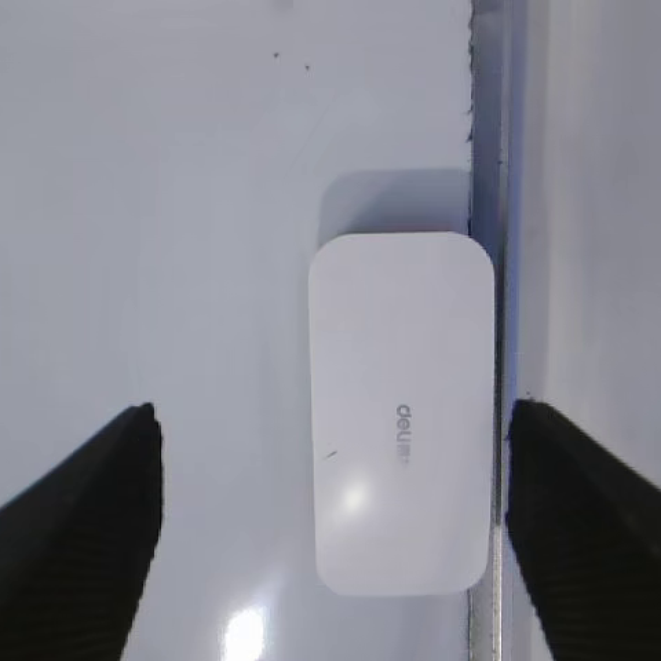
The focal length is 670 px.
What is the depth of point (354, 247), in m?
0.22
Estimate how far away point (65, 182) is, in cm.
23.8
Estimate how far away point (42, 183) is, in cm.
23.8
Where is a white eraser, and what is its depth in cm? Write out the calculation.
Location: (400, 302)
Opposite edges: (401, 234), (401, 594)
Apparent span = 594 - 234 = 360 px
True span: about 13.1 cm
Distance = focal length * true span / apparent span = 670 * 13.1 / 360 = 24.4 cm
